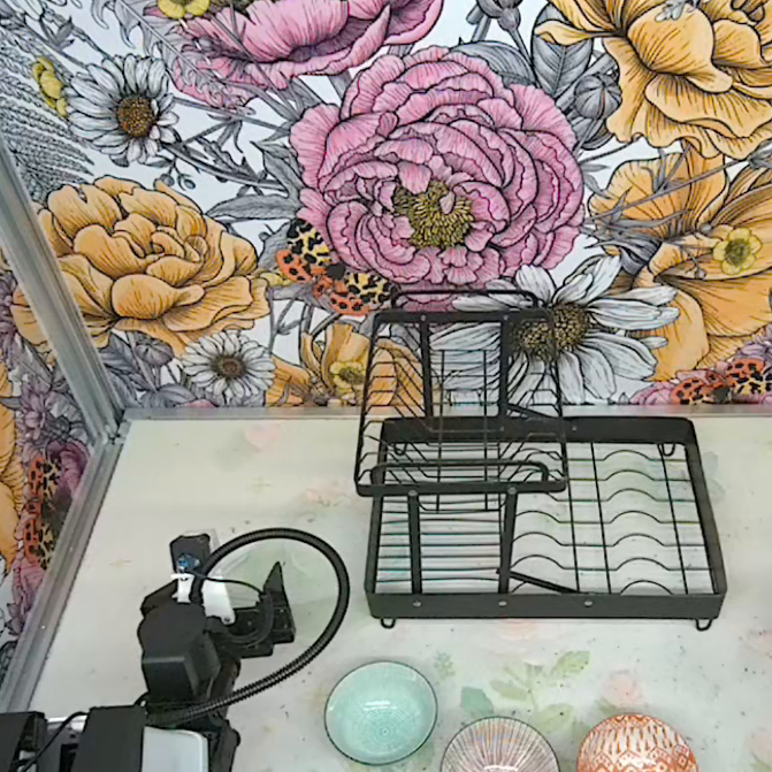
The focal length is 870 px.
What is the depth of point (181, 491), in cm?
114.7
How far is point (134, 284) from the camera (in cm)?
111.6
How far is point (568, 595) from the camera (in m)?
0.961
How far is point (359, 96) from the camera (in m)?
0.935
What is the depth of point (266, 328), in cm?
117.4
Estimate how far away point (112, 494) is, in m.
1.147
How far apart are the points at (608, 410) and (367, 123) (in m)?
0.533
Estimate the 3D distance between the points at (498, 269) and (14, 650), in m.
0.750
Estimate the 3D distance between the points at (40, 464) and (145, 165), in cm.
39.9
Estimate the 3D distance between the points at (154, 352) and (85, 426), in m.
0.152
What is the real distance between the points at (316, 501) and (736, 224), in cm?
62.7
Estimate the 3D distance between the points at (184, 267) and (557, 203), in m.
0.473
